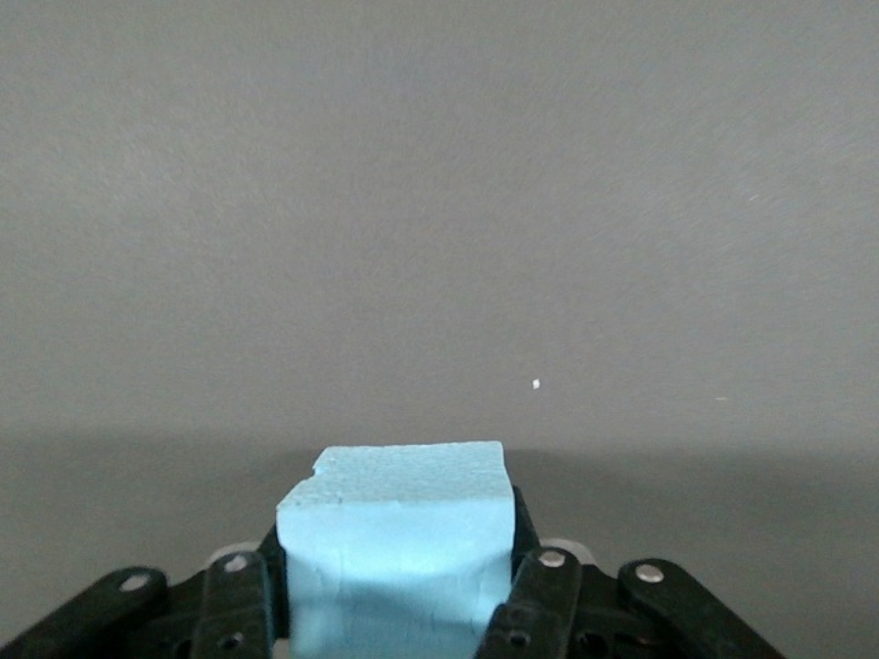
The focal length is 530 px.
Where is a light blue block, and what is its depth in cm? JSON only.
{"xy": [394, 536], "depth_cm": 12.2}
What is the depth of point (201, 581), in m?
0.117
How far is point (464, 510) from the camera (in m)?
0.123
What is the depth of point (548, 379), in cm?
21.2
